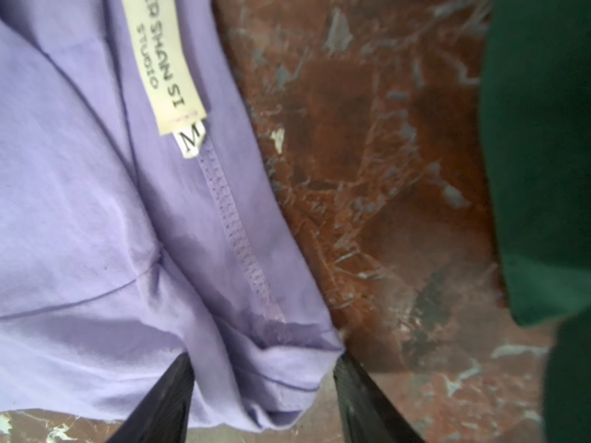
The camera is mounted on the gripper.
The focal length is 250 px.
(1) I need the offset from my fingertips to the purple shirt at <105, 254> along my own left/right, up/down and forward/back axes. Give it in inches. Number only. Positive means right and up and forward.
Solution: -2.2, 1.5, 0.6
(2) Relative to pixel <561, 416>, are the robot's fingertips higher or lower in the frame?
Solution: higher
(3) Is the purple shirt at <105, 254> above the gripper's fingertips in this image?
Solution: yes
